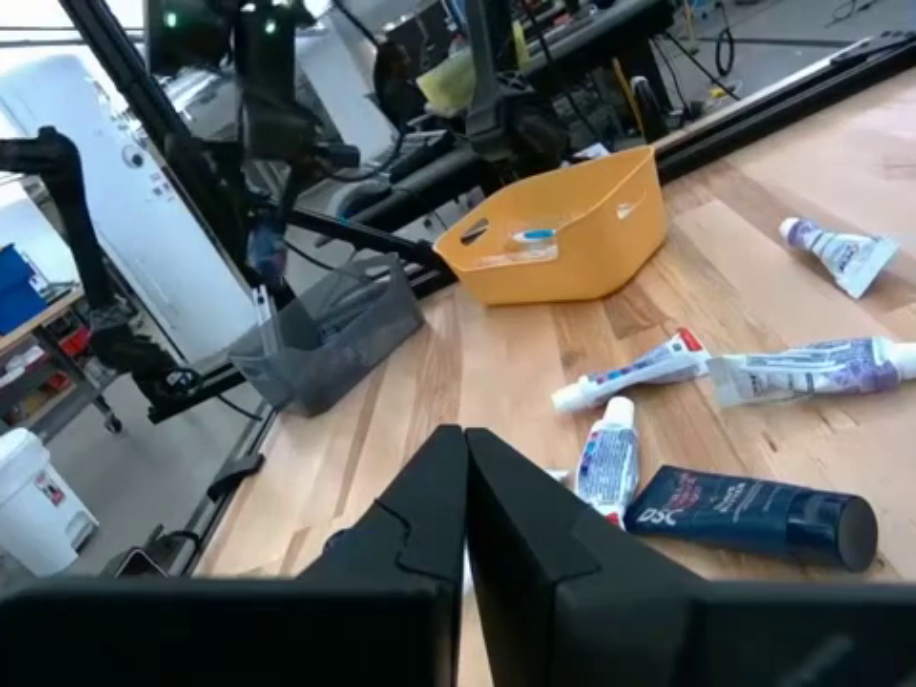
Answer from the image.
### how far r the fingers from the orange bin at (560, 237)
~419 millimeters.

